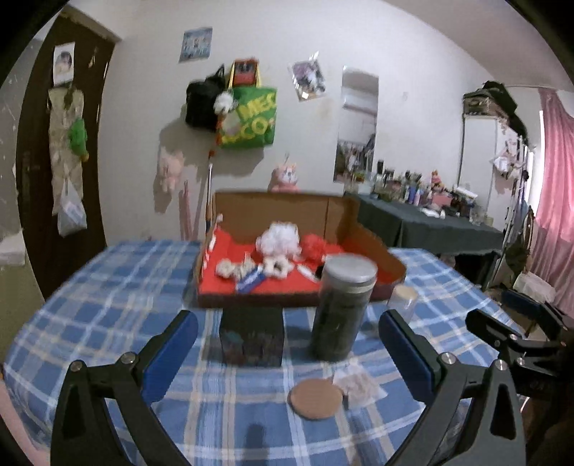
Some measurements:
front-most of the surface at 326,310, the surface at 339,203: the surface at 326,310
the surface at 144,123 to the surface at 339,203 straight line: 1399 mm
direct distance the surface at 174,259–the surface at 326,310: 374 mm
